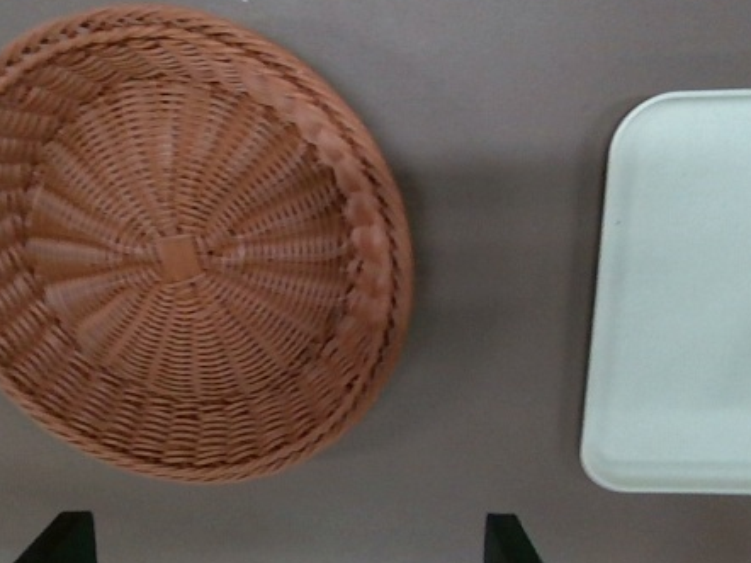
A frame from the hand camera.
Forward distance along the tool axis, fingertips to the tray at pixel x=722, y=284?
Answer: 253 millimetres forward.
Relative to where the hand is now, is the basket at pixel x=170, y=240 left or right?
Answer: The basket at pixel x=170, y=240? left.
I need to point straight at the tray at pixel x=722, y=284. How much left/right, how much up/down?
Answer: It needs 250 millimetres right and 26 millimetres up.
How much does the wrist need to advance for the fingertips to be even with the basket at pixel x=170, y=240?
Answer: It's 278 millimetres.
